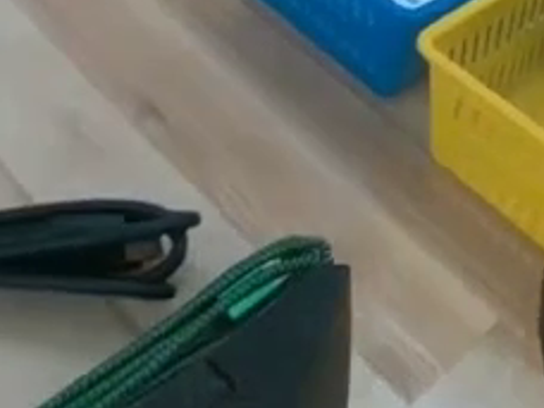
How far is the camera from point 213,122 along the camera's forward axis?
0.961 feet

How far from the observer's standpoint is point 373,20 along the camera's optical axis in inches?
10.52

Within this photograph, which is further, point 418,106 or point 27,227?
point 418,106

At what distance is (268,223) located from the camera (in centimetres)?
26.8

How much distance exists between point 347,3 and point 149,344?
135 millimetres

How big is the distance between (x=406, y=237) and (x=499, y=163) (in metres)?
0.04

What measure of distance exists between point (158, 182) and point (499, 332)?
126 mm

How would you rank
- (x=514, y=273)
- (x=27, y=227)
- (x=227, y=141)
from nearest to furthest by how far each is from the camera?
1. (x=27, y=227)
2. (x=514, y=273)
3. (x=227, y=141)

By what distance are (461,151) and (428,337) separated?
6.5 centimetres

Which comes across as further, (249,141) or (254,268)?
(249,141)

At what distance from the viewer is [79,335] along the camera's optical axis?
0.24 m

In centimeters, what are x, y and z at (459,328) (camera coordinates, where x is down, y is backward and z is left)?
(4.0, -24.8, -6.1)

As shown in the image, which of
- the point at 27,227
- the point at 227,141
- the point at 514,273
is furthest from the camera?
the point at 227,141

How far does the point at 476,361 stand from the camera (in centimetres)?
24.1

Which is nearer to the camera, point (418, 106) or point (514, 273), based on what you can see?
point (514, 273)

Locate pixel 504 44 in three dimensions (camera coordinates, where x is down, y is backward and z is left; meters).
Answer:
(-0.060, -0.280, -0.087)

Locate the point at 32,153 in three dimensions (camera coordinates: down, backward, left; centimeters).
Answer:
(-1.8, -27.9, 8.1)

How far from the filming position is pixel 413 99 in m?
0.31

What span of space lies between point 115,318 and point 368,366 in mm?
78

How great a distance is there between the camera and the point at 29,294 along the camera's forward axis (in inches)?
9.70

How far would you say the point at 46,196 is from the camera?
0.27 metres

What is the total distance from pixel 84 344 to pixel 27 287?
0.02 metres

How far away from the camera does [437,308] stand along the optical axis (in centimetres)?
25.2
